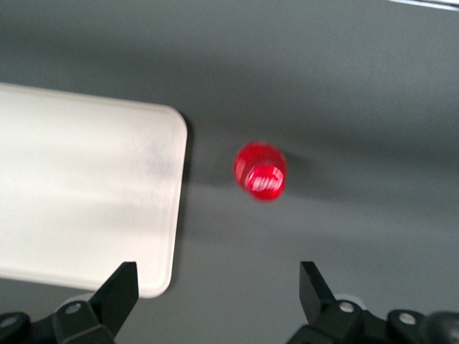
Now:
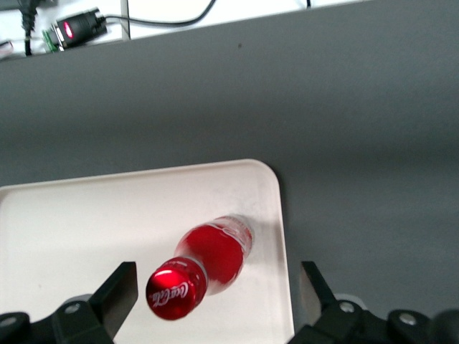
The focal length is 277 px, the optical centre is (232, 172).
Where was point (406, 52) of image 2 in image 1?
[324, 49]
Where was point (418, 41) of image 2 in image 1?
[336, 43]
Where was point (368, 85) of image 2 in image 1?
[285, 70]
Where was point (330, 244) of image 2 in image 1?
[218, 191]
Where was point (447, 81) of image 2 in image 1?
[346, 84]
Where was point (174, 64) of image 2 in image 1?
out of view
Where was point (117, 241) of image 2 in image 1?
[42, 151]
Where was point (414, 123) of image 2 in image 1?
[310, 112]
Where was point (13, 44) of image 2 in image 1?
out of view
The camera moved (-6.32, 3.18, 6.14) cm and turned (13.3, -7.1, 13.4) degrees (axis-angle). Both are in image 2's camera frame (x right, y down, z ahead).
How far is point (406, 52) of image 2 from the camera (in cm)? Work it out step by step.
Match in image 1: (324, 49)
Lens distortion: small
Corrected for the turn = (324, 49) rotated by (-13.3, 7.1, -13.4) degrees = (331, 95)
Shift in x = 331 - 406 = -75 px
Pixels from centre = 331 - 232 = 99 px
Depth = (focal length * move right - pixels from centre * move ahead) / shift = (277 * (-6.32) - 99 * 6.14) / (-75) = (-1750.64 - 607.86) / (-75) = -2358.5 / (-75) = 31.4 cm
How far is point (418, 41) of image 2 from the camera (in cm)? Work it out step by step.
Match in image 1: (336, 43)
Lens distortion: small
Corrected for the turn = (336, 43) rotated by (-13.3, 7.1, -13.4) degrees = (341, 87)
Shift in x = 341 - 418 = -77 px
Pixels from centre = 341 - 232 = 109 px
Depth = (focal length * move right - pixels from centre * move ahead) / shift = (277 * (-6.32) - 109 * 6.14) / (-77) = (-1750.64 - 669.26) / (-77) = -2419.9 / (-77) = 31.4 cm
